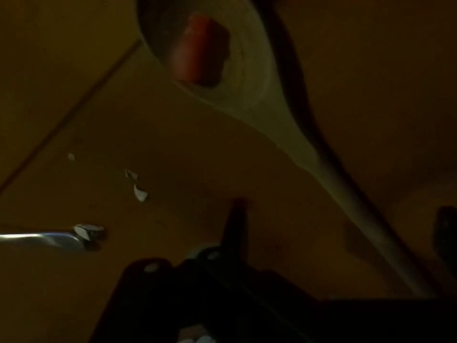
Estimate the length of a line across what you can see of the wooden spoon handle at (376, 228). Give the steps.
Physical size ≈ 1.4 cm
Edges: (367, 237), (384, 222)
Apparent size = sqrt((384 - 367)^2 + (237 - 222)^2) = 23 px
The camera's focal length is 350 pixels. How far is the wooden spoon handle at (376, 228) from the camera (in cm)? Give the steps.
Distance = focal length * physical size / apparent size = 350 * 1.4 / 23 = 21.3 cm
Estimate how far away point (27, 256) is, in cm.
26.6
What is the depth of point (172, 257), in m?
0.250
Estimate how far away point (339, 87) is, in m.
0.175
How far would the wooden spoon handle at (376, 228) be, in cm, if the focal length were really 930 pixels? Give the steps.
Distance = focal length * physical size / apparent size = 930 * 1.4 / 23 = 56.6 cm
